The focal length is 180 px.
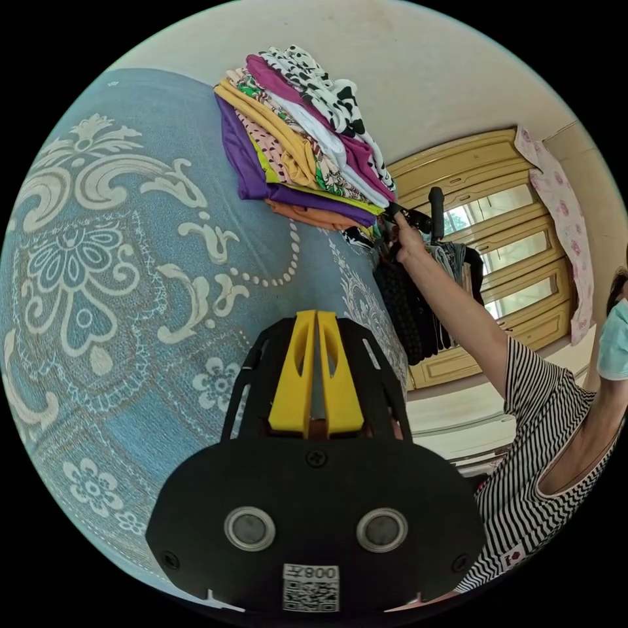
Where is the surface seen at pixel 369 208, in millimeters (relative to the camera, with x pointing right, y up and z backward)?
(107, 229, -336)

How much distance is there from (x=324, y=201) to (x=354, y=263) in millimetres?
241

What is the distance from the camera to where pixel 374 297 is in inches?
19.83

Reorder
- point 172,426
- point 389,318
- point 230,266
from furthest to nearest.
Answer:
point 389,318 > point 230,266 > point 172,426

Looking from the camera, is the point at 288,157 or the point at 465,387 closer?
the point at 288,157

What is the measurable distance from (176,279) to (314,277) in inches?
7.16

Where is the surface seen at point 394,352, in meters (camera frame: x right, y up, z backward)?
(0.220, -0.099, -0.505)

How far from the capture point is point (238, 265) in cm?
15.1

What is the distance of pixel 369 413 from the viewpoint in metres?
0.064

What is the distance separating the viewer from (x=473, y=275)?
0.478m

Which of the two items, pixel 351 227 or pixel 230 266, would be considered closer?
pixel 230 266

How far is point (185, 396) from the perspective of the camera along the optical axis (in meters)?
0.085

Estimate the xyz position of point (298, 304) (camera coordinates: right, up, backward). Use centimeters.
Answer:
(-2.3, 1.6, -20.7)

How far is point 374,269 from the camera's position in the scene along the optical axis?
0.655 m

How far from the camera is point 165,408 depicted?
0.072m

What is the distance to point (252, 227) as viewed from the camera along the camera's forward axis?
180mm

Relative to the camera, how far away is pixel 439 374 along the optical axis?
4.435 ft

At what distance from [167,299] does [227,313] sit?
1.82 inches

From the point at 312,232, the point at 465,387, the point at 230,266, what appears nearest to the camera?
the point at 230,266

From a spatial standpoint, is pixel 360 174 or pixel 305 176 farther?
pixel 360 174

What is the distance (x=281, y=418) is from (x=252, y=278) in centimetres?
13.2

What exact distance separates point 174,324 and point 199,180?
148 mm

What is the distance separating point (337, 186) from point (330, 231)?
0.631ft
